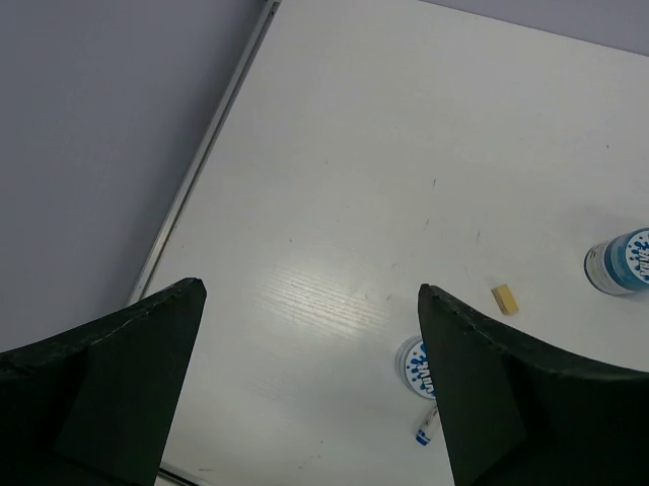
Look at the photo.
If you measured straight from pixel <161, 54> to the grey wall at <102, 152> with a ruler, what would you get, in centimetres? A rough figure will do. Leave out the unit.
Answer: 14
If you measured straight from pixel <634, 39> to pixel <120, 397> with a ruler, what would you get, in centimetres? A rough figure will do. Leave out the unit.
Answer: 70
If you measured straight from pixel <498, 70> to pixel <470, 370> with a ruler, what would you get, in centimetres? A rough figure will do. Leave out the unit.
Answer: 56
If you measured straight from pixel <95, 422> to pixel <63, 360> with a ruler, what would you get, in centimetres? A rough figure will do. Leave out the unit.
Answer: 2
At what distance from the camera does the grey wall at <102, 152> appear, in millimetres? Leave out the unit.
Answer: 445
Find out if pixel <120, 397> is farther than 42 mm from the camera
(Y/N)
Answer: Y
